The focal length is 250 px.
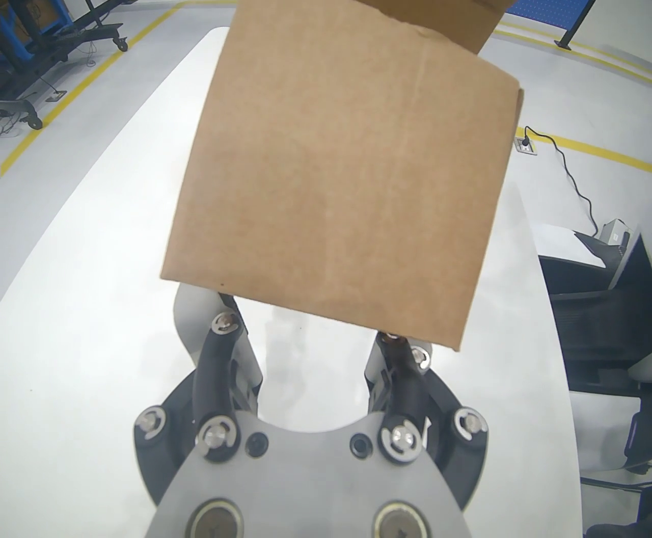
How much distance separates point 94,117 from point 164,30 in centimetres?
125.8

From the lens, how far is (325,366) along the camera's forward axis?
21.8 centimetres

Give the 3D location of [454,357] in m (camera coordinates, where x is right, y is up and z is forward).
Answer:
(0.137, -0.081, 0.230)

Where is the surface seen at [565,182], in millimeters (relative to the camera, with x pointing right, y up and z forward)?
(1339, 480, 1185)

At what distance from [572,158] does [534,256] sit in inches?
66.60

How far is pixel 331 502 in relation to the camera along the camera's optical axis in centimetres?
4.9

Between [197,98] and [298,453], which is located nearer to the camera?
[298,453]

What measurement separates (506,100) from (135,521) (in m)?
0.31

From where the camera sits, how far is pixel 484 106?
72 mm

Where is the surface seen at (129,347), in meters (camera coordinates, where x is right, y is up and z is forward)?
(-0.166, -0.067, 0.215)

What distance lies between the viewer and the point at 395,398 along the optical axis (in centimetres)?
7.2

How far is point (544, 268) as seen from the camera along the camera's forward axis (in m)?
0.58

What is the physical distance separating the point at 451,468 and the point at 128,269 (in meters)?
0.30

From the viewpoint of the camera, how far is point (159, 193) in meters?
0.30

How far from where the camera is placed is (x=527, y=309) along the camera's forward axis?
0.843 feet

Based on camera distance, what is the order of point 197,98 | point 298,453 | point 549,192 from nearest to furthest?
1. point 298,453
2. point 197,98
3. point 549,192

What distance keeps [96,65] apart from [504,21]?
359.8 cm

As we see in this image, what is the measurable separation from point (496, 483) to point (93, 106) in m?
2.29

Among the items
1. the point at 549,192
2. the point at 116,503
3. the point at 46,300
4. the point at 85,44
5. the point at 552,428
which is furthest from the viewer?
the point at 85,44

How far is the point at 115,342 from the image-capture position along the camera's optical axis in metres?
0.22

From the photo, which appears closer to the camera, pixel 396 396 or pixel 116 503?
pixel 396 396

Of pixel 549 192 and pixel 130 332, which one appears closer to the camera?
pixel 130 332

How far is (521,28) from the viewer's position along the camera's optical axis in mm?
2018
